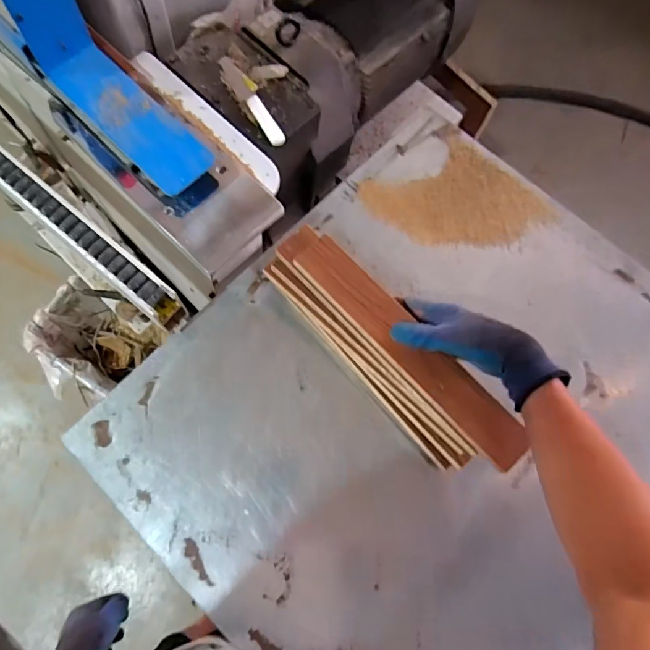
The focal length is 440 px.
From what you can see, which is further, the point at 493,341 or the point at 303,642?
the point at 303,642

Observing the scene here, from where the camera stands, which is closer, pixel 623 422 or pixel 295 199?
pixel 623 422

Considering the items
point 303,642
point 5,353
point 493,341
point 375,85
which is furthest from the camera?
point 5,353

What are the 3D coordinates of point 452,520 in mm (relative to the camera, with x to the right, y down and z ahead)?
(176, 278, 639)

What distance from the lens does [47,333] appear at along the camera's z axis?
118.5 cm

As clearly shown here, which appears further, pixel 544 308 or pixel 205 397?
pixel 544 308

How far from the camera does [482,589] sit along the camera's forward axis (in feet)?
1.976

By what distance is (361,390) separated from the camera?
0.646 metres

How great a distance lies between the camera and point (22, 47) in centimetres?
54.1

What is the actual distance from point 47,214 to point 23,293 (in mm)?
1183

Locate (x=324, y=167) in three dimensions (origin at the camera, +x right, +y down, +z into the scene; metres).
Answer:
(-0.006, -0.286, 0.822)

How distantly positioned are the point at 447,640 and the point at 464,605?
0.049 m

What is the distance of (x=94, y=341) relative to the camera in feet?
4.226

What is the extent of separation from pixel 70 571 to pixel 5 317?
0.904m

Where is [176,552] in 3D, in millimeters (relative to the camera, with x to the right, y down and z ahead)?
(-195, 298, 546)

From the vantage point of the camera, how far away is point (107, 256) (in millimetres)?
538

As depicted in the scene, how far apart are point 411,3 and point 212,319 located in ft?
2.293

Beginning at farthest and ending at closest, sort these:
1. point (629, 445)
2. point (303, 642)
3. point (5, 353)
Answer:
point (5, 353) > point (629, 445) > point (303, 642)

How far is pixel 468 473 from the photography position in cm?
65.4

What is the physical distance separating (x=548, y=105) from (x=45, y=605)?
2.587 m

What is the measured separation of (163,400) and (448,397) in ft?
1.249

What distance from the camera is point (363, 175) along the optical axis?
76.4cm

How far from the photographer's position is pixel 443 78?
1.160 meters
